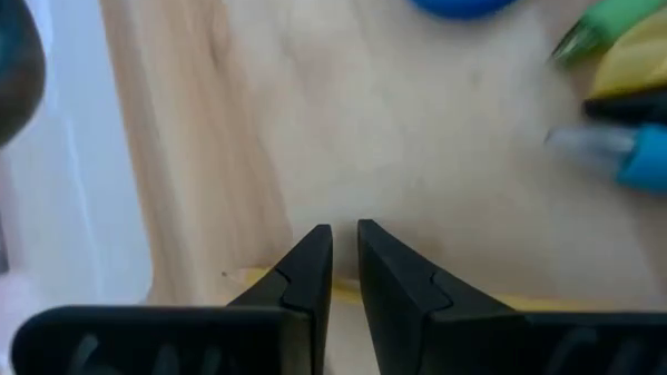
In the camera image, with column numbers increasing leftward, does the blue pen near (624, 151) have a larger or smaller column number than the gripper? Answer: smaller
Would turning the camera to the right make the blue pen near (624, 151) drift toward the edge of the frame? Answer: no
